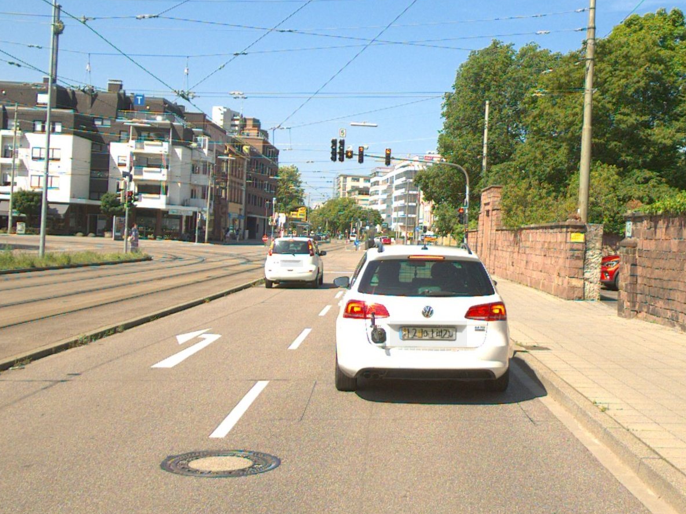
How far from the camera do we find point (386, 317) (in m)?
8.32

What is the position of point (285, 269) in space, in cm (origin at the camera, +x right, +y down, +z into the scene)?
(-178, 37, 2924)

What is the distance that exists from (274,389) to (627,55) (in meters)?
40.2

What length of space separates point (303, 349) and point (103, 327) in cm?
366

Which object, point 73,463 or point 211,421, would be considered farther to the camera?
point 211,421

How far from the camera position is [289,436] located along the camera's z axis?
7396 millimetres

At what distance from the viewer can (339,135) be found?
48.4 m

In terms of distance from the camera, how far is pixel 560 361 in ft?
36.0

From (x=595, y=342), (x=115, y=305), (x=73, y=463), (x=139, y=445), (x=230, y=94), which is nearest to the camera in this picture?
(x=73, y=463)

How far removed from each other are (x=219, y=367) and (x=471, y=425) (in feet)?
13.9

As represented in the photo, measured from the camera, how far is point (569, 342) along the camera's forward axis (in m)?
13.2

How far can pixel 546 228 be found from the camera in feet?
91.1

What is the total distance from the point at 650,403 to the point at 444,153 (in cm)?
5093

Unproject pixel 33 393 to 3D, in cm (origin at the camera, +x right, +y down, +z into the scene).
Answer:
(-301, 127, 939)

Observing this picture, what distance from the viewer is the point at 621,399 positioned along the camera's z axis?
8296mm

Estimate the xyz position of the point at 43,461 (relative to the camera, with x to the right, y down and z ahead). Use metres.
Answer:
(-2.05, 1.34, 6.61)

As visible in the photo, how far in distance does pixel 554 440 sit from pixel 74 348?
8100mm

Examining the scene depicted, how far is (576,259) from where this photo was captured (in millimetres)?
23896

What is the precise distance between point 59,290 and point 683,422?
61.6 ft

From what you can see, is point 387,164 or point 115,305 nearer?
point 115,305

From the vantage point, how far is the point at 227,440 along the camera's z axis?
7.25 meters

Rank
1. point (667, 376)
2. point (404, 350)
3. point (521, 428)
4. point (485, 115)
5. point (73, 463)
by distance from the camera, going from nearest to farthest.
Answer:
1. point (73, 463)
2. point (521, 428)
3. point (404, 350)
4. point (667, 376)
5. point (485, 115)

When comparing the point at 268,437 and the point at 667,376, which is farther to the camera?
the point at 667,376
